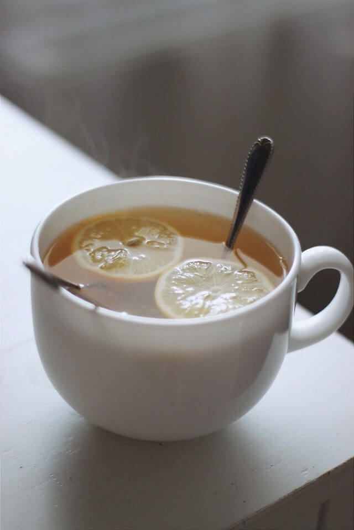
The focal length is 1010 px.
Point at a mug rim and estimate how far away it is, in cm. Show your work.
Location: (174, 321)
Opposite edges: (32, 254), (298, 268)
Apparent size = sqrt((298 - 32)^2 + (268 - 254)^2) = 266 px
True size ≈ 10.3 cm
Distance from the camera = focal length * true size / apparent size = 1010 * 10.3 / 266 = 39.1 cm
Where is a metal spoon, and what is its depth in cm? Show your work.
Location: (249, 186)
Opposite edges: (224, 256), (265, 136)
Apparent size = sqrt((265 - 224)^2 + (256 - 136)^2) = 127 px
True size ≈ 5.8 cm
Distance from the camera = focal length * true size / apparent size = 1010 * 5.8 / 127 = 46.1 cm
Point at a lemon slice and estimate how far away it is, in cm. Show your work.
Location: (208, 287)
Opposite edges: (155, 294), (270, 282)
Apparent size = sqrt((270 - 155)^2 + (294 - 282)^2) = 116 px
True size ≈ 5.0 cm
Distance from the camera = focal length * true size / apparent size = 1010 * 5.0 / 116 = 43.5 cm
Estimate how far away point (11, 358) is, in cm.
48.5
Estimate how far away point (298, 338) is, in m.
0.439
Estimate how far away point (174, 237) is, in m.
0.476
